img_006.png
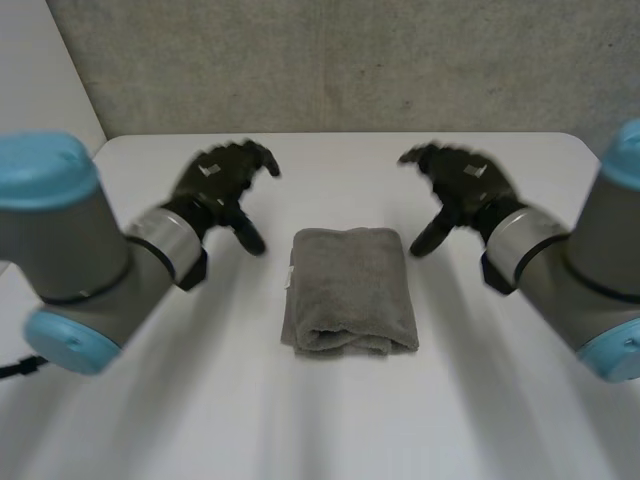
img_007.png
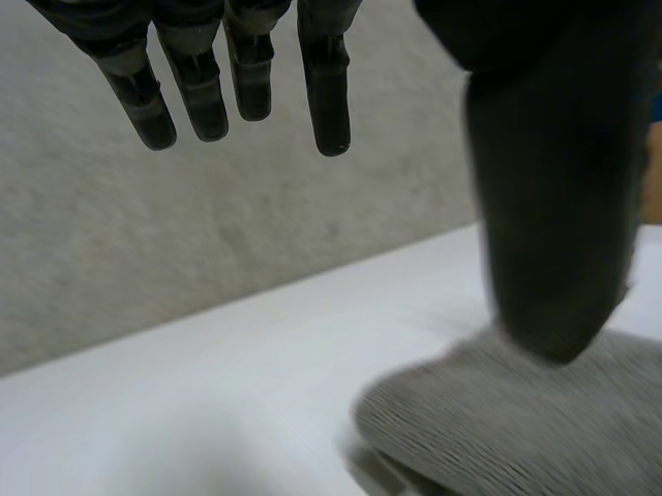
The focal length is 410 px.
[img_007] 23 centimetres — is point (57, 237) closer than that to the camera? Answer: no
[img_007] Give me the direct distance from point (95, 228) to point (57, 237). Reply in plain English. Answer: Just about 4.6 centimetres.
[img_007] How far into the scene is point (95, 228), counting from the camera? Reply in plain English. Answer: About 54.9 centimetres from the camera.
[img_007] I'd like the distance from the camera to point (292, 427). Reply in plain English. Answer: Its depth is about 34.8 centimetres.
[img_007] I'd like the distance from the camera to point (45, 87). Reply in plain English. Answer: 50.3 centimetres from the camera.
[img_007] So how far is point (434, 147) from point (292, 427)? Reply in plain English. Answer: About 64.9 centimetres.
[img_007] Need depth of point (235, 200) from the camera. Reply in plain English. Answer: Its depth is about 64.0 centimetres.
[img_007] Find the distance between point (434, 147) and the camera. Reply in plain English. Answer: 82.7 centimetres from the camera.
